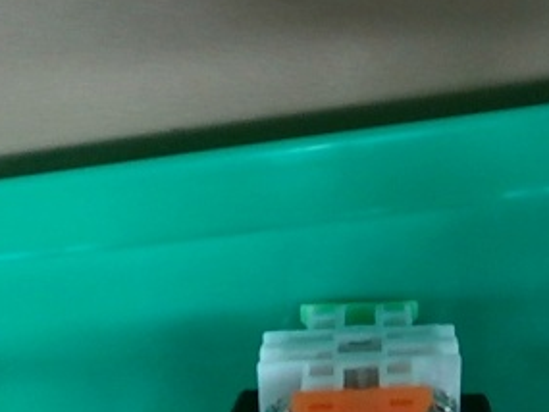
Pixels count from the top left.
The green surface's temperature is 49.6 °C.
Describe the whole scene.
A glossy green surface fills most of the view, with a dark shadowed strip along its far edge and a plain grayish-beige surface beyond. At the bottom, a white part with orange and green pieces pokes into view. Nothing else stands out on the green surface.
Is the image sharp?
No, it's rather blurry.
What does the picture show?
A white and orange gripper-like part sits in front of a smooth green surface, with a grayish-beige surface beyond it.
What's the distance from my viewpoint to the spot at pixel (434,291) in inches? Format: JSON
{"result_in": 6.3}
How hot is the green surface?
The green surface is at 49.6 °C.
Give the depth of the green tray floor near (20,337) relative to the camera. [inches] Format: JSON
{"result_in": 7.3}
